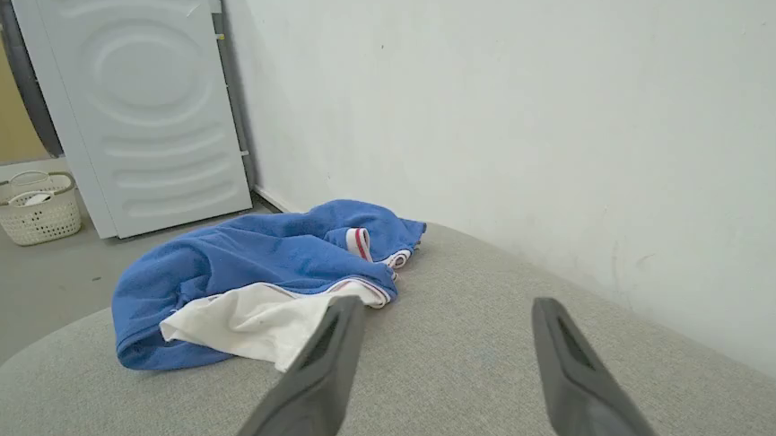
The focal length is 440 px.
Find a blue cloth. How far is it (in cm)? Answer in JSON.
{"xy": [278, 248], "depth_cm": 45.9}
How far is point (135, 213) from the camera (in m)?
1.376
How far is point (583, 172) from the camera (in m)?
0.543
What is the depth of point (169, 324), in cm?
30.9
